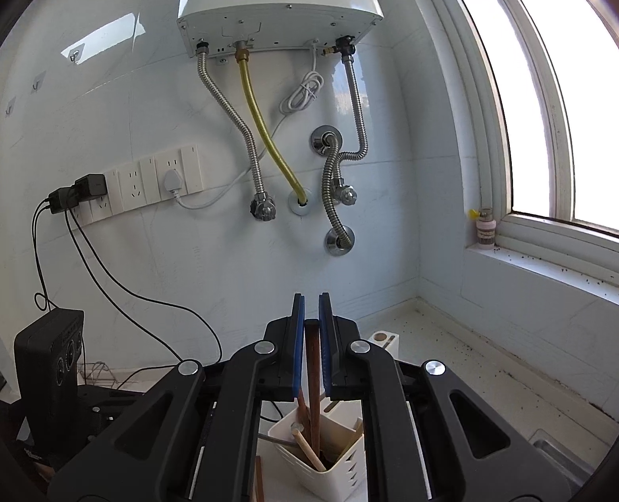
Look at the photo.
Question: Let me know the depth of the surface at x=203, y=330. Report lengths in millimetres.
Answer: 477 millimetres.

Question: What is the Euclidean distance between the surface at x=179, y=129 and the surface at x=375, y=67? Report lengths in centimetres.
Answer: 44.6 centimetres.

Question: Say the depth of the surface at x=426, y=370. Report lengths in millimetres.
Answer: 66 millimetres.

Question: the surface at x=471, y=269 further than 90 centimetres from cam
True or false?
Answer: False.

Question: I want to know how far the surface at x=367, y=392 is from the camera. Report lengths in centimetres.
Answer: 6.5 centimetres.

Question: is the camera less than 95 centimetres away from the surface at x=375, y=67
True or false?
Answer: True.

